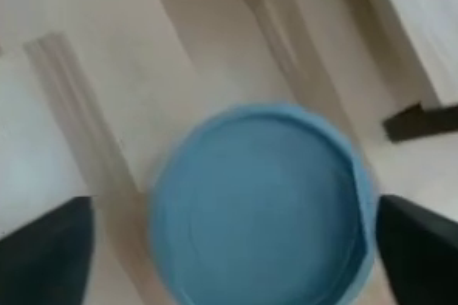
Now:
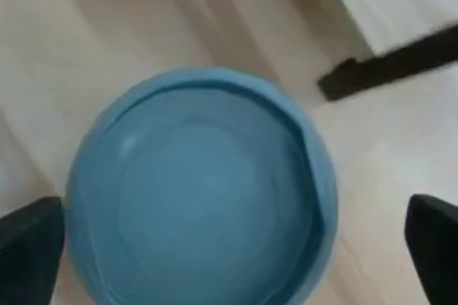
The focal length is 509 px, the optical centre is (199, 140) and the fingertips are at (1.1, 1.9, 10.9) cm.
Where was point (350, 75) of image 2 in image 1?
[412, 122]
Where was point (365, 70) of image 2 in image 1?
[431, 118]
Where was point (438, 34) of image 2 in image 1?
out of view
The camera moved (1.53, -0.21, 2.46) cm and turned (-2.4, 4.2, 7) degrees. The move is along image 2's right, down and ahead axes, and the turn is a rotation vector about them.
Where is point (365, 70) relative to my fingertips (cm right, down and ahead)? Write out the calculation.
Same point in image 1: (431, 118)
Lens distortion: small
Without the rotation = (431, 118) rotated by (2.4, -4.2, -7) degrees = (383, 72)
Disparity in x = 383 − 365 = 18 px
Pixels from centre = 383 − 199 = 184 px
Depth = (focal length × move right − pixels from centre × move ahead) / disparity = (509 × 1.53 − 184 × 2.46) / 18 = (778.77 − 452.64) / 18 = 326.13 / 18 = 18.1 cm
Right of the camera = (x − centre x) × depth / focal length = (365 − 199) × 18.1 / 509 = 5.9 cm
Down from the camera = (y − centre y) × depth / focal length = (70 − 140) × 18.1 / 509 = -2.5 cm
From the fingertips = (right, down, depth) − fingertips = (5.9, -2.5, 18.1) − (1.1, 1.9, 10.9) = (4.8, -4.4, 7.2) cm
Between the fingers? no
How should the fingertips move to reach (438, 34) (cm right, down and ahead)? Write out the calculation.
Same point in image 1: out of view, so can't triangulate
Depth ≈ 13.8 cm
Right of the camera = (x − centre x) × depth / focal length = (438 − 199) × 13.8 / 509 = 6.5 cm
Down from the camera = (y − centre y) × depth / focal length = (34 − 140) × 13.8 / 509 = -2.9 cm
From the fingertips = (right, down, depth) − fingertips = (6.5, -2.9, 13.8) − (1.1, 1.9, 10.9) = (5.4, -4.8, 2.9) cm
Between the fingers? no
